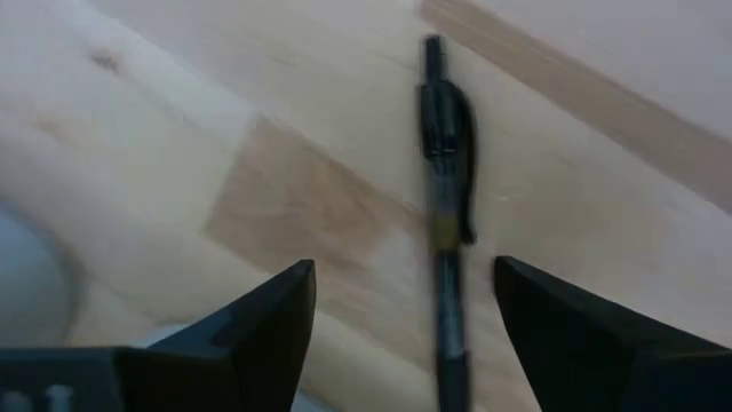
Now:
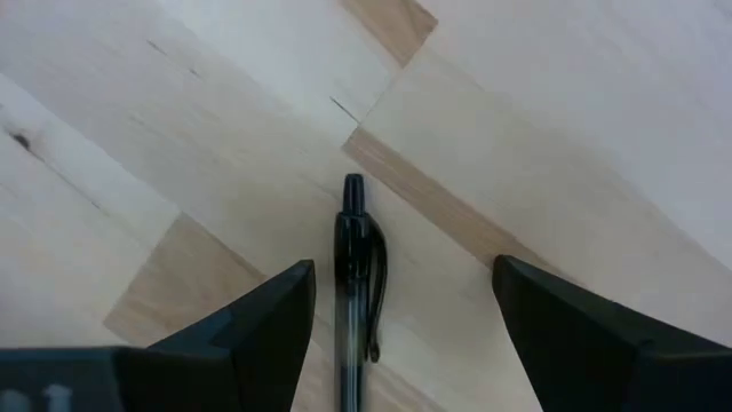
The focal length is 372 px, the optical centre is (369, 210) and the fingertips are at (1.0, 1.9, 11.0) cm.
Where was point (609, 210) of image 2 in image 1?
out of view
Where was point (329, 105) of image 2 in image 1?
out of view
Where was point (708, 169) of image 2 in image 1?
out of view
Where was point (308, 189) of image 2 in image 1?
[383, 65]
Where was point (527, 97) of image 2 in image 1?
out of view
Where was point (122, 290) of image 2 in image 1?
[212, 199]
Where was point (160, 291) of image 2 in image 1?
[249, 196]
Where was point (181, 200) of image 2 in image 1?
[257, 101]
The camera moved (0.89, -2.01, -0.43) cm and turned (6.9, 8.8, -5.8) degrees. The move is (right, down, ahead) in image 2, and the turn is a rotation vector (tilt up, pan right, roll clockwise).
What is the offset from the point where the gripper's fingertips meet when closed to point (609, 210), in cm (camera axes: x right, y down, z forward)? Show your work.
Match in image 1: out of view, so can't triangulate
Depth by eye ≈ 10.3 cm
Right of the camera = (x - centre x) · depth / focal length = (609 - 369) · 10.3 / 372 = 6.6 cm
Down from the camera = (y - centre y) · depth / focal length = (210 - 210) · 10.3 / 372 = 0.0 cm
Offset = (right, down, depth) - fingertips = (6.6, 0.0, 10.3) - (1.0, 1.9, 11.0) = (5.6, -1.9, -0.7) cm
Would the fingertips close on that exact spot? no
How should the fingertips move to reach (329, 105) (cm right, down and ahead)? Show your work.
Match in image 1: out of view, so can't triangulate
Depth by eye ≈ 10.1 cm
Right of the camera = (x - centre x) · depth / focal length = (329 - 369) · 10.1 / 372 = -1.1 cm
Down from the camera = (y - centre y) · depth / focal length = (105 - 210) · 10.1 / 372 = -2.9 cm
Offset = (right, down, depth) - fingertips = (-1.1, -2.9, 10.1) - (1.0, 1.9, 11.0) = (-2.1, -4.8, -0.9) cm
Would the fingertips close on that exact spot? no
